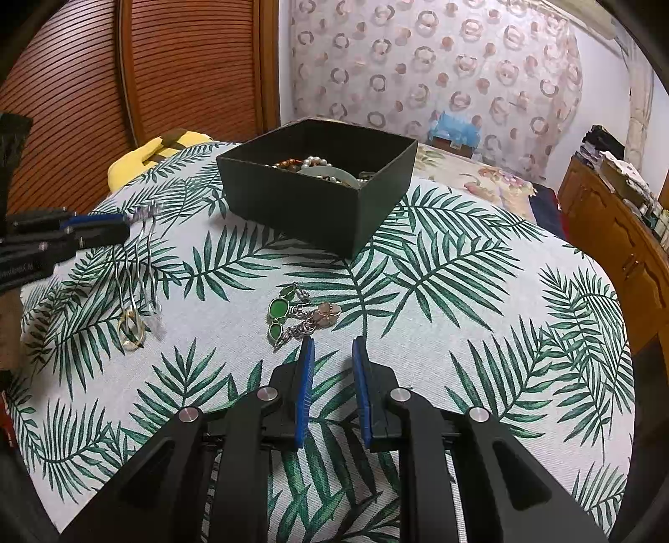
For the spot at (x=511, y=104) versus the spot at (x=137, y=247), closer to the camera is the spot at (x=137, y=247).
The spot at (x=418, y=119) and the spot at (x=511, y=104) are 77.2cm apart.
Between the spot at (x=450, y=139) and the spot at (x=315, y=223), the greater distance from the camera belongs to the spot at (x=450, y=139).
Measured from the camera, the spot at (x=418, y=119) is 161.8cm away.
